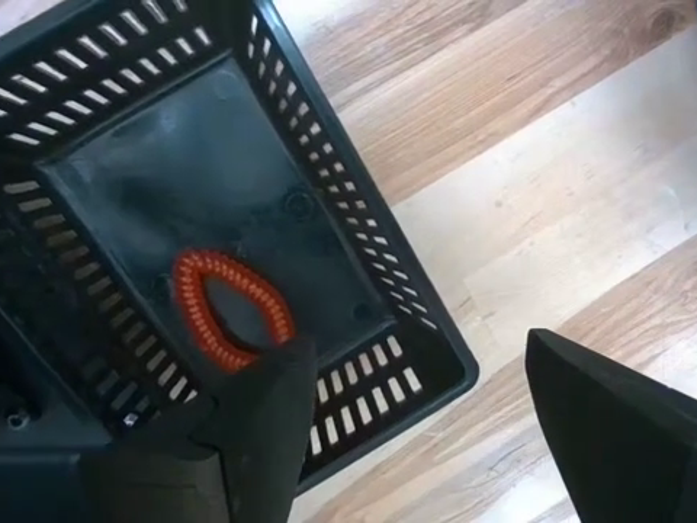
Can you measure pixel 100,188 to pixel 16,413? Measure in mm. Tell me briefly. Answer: A straight line from pixel 100,188 to pixel 16,413 would be 85 millimetres long.
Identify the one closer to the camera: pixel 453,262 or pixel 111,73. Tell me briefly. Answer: Of the two, pixel 453,262 and pixel 111,73, the one nearest the camera is pixel 111,73.
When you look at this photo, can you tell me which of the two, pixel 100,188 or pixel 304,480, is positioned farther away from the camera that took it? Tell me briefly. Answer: Seen from the camera, of pixel 100,188 and pixel 304,480 the further one is pixel 100,188.
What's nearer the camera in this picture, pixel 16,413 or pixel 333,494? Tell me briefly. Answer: Between pixel 16,413 and pixel 333,494, the one more in the foreground is pixel 16,413.
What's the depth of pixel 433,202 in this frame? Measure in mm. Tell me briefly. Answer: The distance from the camera to pixel 433,202 is 201 millimetres.
